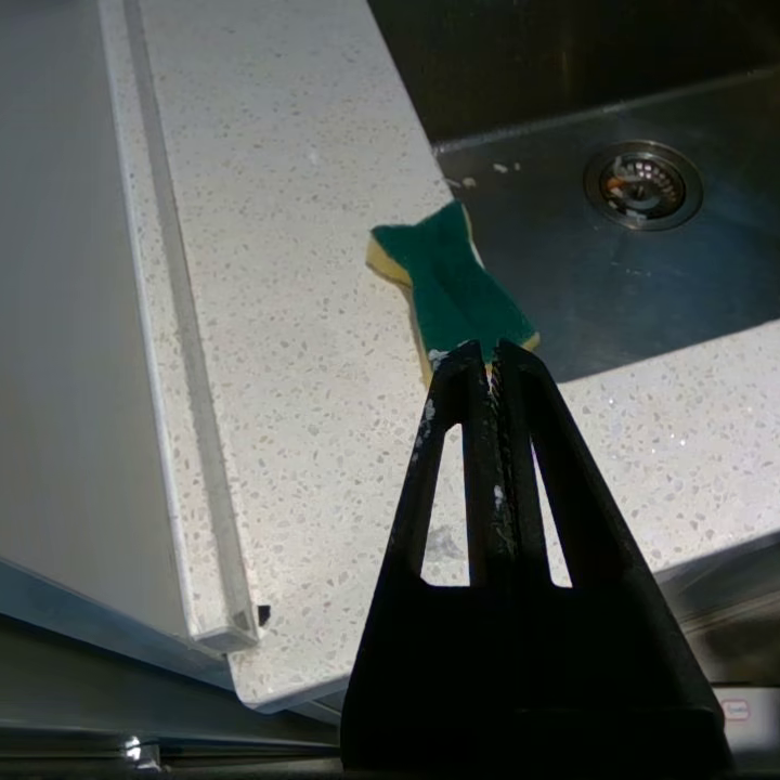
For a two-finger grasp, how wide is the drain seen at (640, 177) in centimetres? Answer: approx. 11.2 cm
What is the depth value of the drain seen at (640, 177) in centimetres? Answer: approx. 68.4 cm
